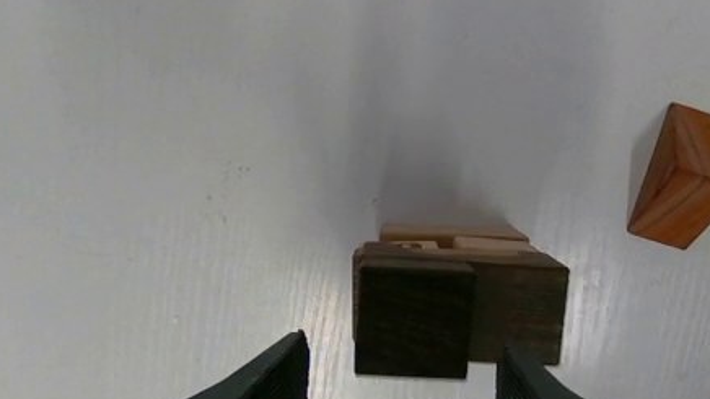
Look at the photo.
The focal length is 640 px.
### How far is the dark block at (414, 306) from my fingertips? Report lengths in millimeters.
about 18 mm

